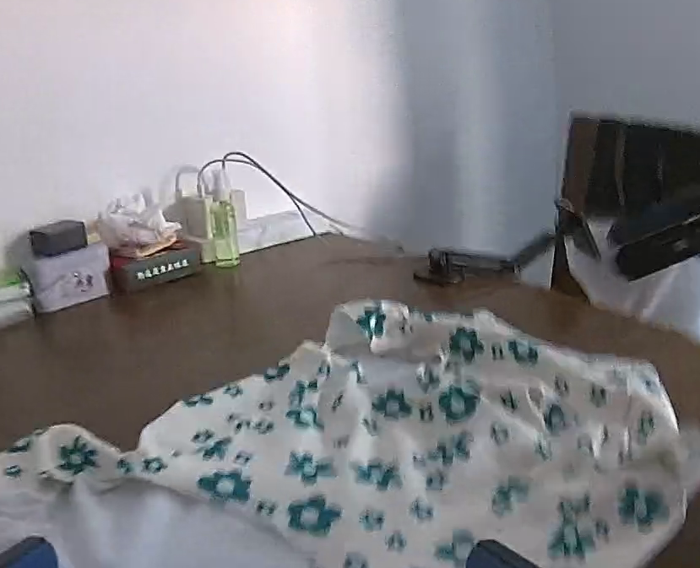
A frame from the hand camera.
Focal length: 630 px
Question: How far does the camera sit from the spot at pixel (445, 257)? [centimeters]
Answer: It's roughly 73.7 cm from the lens.

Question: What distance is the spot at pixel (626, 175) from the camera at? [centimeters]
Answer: That's 100.8 cm.

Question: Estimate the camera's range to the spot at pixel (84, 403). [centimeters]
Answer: Somewhere near 47.9 cm.

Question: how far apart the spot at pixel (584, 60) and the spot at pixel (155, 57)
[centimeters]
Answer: My estimate is 96.0 cm.

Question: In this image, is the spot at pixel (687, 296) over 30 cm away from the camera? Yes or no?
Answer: Yes

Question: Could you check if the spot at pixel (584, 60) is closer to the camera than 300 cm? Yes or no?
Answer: Yes

